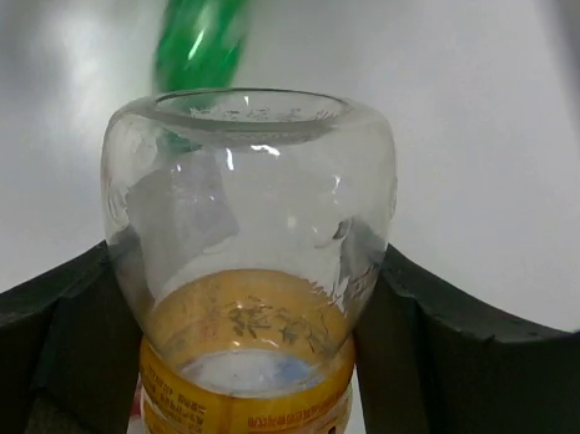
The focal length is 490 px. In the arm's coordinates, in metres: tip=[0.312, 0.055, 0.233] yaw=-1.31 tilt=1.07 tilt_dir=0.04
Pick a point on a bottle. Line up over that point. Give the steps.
Bottle: at (201, 44)
Where the gripper would land: (147, 236)
Offset right in the image ≈ 0.022 m
Offset up in the image ≈ 0.129 m
Image right, in the arm's axes = (cos(yaw), sin(yaw)) = (cos(-1.31), sin(-1.31)) = (0.258, -0.966)
Image up, in the arm's axes = (-sin(yaw), cos(yaw)) = (0.966, 0.258)
Move = offset right × image right + offset up × image up = 0.022 × (0.258, -0.966) + 0.129 × (0.966, 0.258) = (0.130, 0.012) m
Target = tip + move = (0.312, 0.055) + (0.130, 0.012) = (0.442, 0.067) m
Length of the move = √(0.130² + 0.012²) = 0.131 m
Lined up to begin with (within 0.02 m)? 0.131 ≥ 0.02, so no
